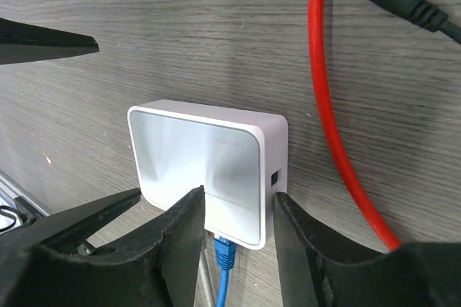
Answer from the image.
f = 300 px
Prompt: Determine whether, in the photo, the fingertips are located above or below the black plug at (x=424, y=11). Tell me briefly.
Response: In the photo, the fingertips are below the black plug at (x=424, y=11).

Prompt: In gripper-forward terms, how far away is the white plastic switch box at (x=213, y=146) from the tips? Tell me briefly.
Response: Approximately 0.017 metres.

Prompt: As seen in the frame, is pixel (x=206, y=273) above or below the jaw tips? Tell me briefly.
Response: In the frame, pixel (x=206, y=273) is below the jaw tips.

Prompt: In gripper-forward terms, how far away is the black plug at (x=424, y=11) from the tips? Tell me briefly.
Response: Approximately 0.012 metres.

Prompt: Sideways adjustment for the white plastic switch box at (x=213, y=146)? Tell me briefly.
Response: 0.011 metres to the left, more or less.

